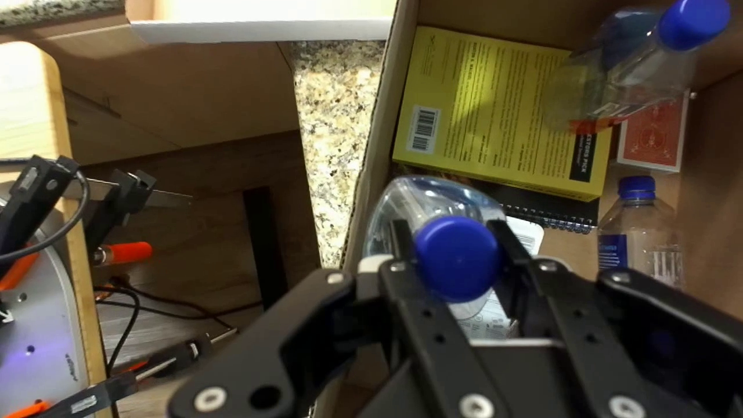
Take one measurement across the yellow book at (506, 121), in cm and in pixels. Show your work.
True size ~ 14.4 cm
Endpoints: (494, 183), (522, 43)
Apparent size = sqrt((522 - 494)**2 + (183 - 43)**2) = 143 px
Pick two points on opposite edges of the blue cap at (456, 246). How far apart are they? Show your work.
True size ~ 3.1 cm
Endpoints: (450, 216), (467, 301)
Apparent size = sqrt((467 - 450)**2 + (301 - 216)**2) = 87 px
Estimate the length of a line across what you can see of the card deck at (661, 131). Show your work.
True size ~ 6.5 cm
Endpoints: (620, 126), (684, 134)
Apparent size = sqrt((684 - 620)**2 + (134 - 126)**2) = 64 px
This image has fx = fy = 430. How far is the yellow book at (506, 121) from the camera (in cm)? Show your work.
Distance from the camera = focal length * true size / apparent size = 430 * 14.4 / 143 = 43.3 cm
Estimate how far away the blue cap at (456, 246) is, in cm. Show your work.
Distance from the camera = focal length * true size / apparent size = 430 * 3.1 / 87 = 15.3 cm
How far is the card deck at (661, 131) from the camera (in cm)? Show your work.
Distance from the camera = focal length * true size / apparent size = 430 * 6.5 / 64 = 43.7 cm
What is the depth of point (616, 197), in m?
0.442
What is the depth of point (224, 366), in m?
0.087
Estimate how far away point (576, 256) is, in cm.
44.1
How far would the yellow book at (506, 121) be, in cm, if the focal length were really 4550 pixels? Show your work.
Distance from the camera = focal length * true size / apparent size = 4550 * 14.4 / 143 = 458.2 cm
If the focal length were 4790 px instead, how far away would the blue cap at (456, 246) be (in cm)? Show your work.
Distance from the camera = focal length * true size / apparent size = 4790 * 3.1 / 87 = 170.7 cm
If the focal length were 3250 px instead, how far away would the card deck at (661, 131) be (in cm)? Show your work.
Distance from the camera = focal length * true size / apparent size = 3250 * 6.5 / 64 = 330.1 cm
